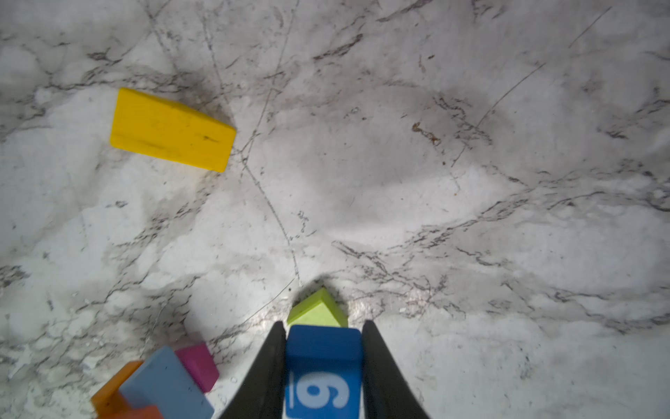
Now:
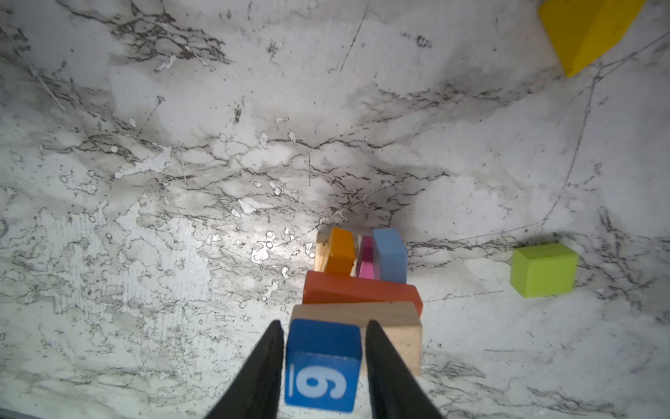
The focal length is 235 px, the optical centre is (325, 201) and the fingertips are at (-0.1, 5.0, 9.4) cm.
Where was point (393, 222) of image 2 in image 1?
[188, 330]
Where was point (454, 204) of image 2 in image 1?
[219, 295]
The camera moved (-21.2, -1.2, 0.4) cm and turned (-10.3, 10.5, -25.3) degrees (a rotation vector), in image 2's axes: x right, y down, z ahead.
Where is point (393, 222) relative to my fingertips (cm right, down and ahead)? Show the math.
Same point in image 1: (188, 330)
Lens distortion: small
With the camera's turn undone = (188, 330) rotated by (10.3, -10.5, 25.3) degrees = (95, 211)
Shift in x = 95 − 393 = -298 px
Pixels from centre = 95 − 325 = -230 px
Depth = (focal length × move right − pixels from centre × move ahead) ÷ shift = (235 × (-21.2) − (-230) × 0.4) ÷ (-298) = (-4982 − (-92)) ÷ (-298) = -4890 ÷ (-298) = 16.4 cm
Right of the camera ≈ 4.7 cm
Down from the camera ≈ 1.3 cm
From the fingertips = (right, down, depth) − fingertips = (4.7, 1.3, 16.4) − (-0.1, 5.0, 9.4) = (4.8, -3.7, 7.0) cm
Would closing now pinch that exact spot? no
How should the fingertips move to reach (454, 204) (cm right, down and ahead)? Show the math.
Same point in image 1: (219, 295)
Lens distortion: small
With the camera's turn undone = (219, 295) rotated by (10.3, -10.5, 25.3) degrees = (144, 191)
Shift in x = 144 − 454 = -310 px
Pixels from centre = 144 − 325 = -181 px
Depth = (focal length × move right − pixels from centre × move ahead) ÷ shift = (235 × (-21.2) − (-181) × 0.4) ÷ (-310) = (-4982 − (-72.4)) ÷ (-310) = -4909.6 ÷ (-310) = 15.8 cm
Right of the camera = (x − centre x) × depth ÷ focal length = (454 − 325) × 15.8 ÷ 235 = 8.7 cm
Down from the camera = (y − centre y) × depth ÷ focal length = (204 − 201) × 15.8 ÷ 235 = 0.2 cm
From the fingertips = (right, down, depth) − fingertips = (8.7, 0.2, 15.8) − (-0.1, 5.0, 9.4) = (8.8, -4.8, 6.4) cm
Would closing now pinch that exact spot? no
